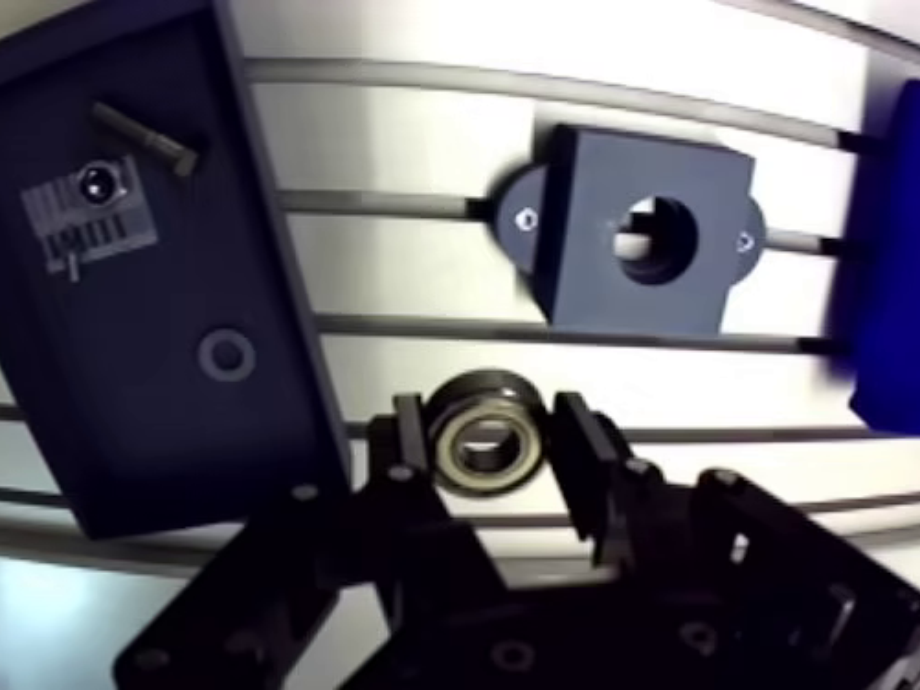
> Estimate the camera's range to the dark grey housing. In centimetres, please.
It's 26.7 centimetres away.
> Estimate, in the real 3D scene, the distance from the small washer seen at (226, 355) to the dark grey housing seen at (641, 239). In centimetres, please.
17.5 centimetres
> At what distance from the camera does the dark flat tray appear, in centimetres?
It's roughly 26.8 centimetres from the lens.
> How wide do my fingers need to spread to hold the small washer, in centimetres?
Roughly 2.4 centimetres.
